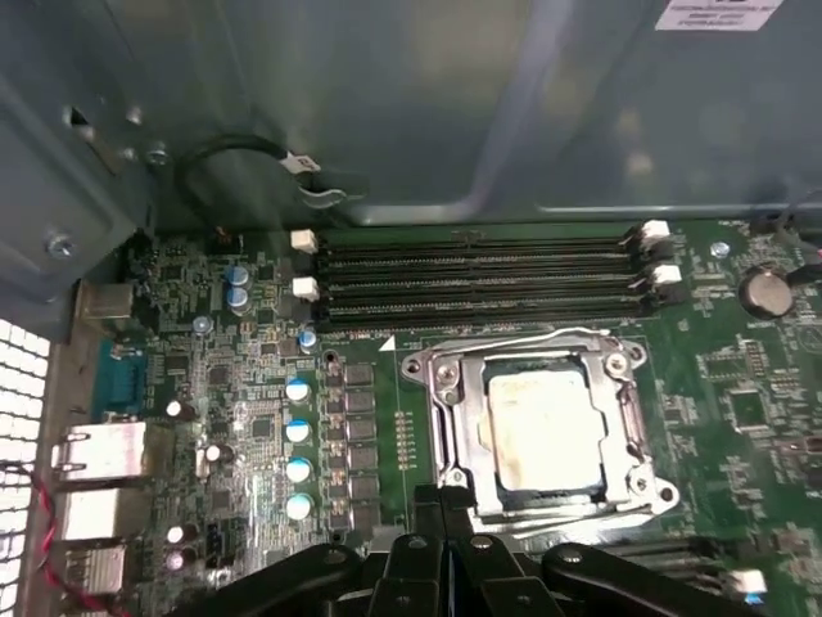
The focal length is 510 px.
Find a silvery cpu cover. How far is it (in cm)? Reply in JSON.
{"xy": [470, 417], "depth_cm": 19.2}
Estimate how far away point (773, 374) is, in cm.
21.6
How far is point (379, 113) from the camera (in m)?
0.16
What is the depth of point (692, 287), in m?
0.23
